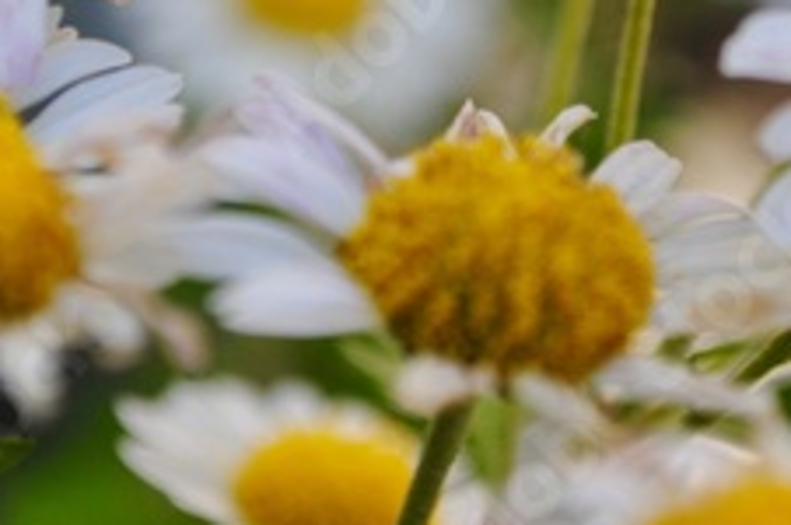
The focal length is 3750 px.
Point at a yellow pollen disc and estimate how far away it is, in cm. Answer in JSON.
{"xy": [505, 260], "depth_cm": 18.2}
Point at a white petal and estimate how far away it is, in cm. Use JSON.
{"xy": [1, 8], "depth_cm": 19.0}
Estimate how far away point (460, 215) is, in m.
0.185
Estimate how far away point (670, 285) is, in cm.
18.8
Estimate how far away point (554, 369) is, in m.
0.181
